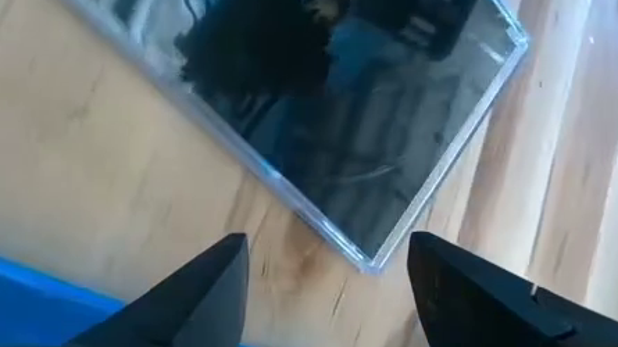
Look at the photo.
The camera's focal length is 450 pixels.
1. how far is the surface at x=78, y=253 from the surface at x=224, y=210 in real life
43 mm.
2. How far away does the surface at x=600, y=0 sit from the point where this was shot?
227 mm.
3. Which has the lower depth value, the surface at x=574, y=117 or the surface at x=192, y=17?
The surface at x=192, y=17.
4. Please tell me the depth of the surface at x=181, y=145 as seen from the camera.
135 mm.
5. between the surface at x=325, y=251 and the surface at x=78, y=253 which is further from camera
The surface at x=325, y=251.
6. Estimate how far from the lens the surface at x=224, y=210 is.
141 mm.
